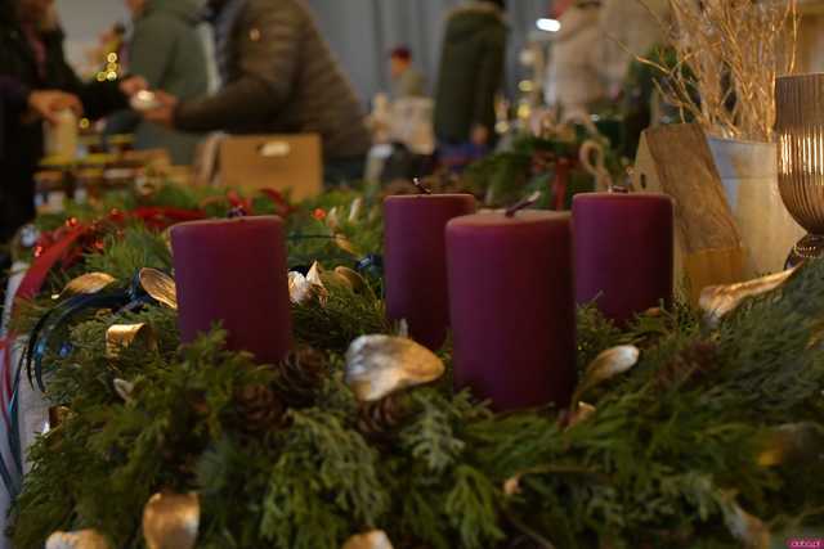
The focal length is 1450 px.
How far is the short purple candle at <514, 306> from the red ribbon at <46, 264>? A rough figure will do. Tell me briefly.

Roughly 21 in.

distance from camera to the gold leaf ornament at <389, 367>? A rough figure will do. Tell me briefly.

27 in from the camera.

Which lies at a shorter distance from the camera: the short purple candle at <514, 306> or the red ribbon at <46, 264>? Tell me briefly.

The short purple candle.

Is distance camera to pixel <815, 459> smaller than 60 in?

Yes

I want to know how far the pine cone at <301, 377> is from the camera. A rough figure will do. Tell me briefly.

About 27 in.

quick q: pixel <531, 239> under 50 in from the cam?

Yes

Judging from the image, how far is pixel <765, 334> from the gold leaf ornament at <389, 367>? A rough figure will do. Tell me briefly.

Roughly 7 in.

